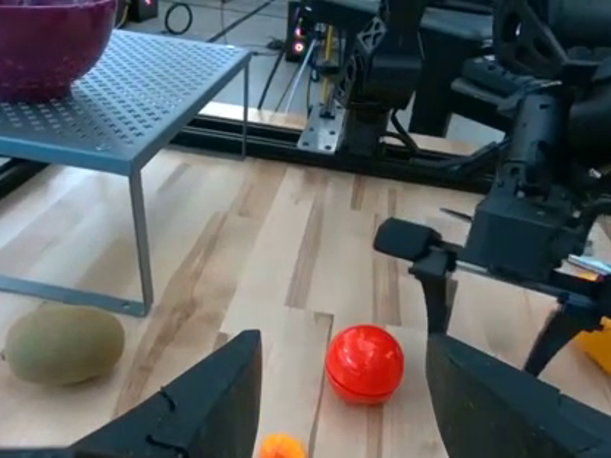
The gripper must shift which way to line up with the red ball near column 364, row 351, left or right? right
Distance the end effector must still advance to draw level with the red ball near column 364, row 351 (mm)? 184 millimetres
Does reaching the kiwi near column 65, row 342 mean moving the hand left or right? left
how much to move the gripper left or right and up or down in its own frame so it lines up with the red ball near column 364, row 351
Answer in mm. 31 millimetres right and 105 millimetres down
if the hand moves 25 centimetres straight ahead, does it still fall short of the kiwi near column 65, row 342 nope
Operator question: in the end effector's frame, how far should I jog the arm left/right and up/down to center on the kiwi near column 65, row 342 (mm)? 159 millimetres left and 89 millimetres down
